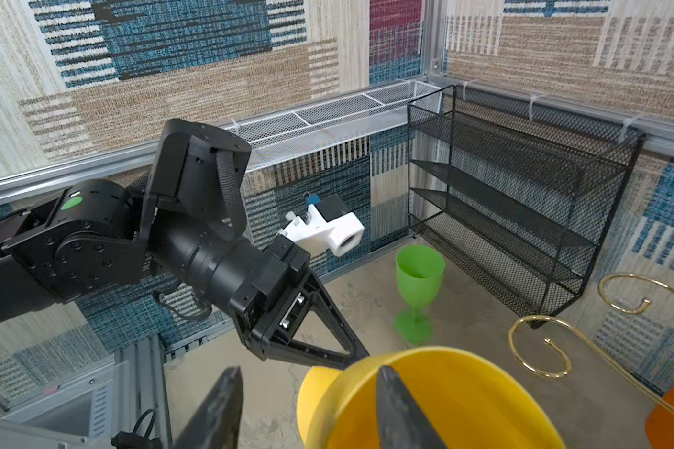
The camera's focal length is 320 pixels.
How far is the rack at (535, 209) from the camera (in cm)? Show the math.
Physical span: about 42.9 cm
Opposite edges: (410, 178), (607, 228)
Span in pixels = sqrt((607 - 410)^2 + (228 - 178)^2) = 203 px
Depth = focal length * physical span / span in pixels = 320 * 42.9 / 203 = 67.6 cm
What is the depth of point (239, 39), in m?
0.552
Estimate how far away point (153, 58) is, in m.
0.507
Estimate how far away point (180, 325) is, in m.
0.744
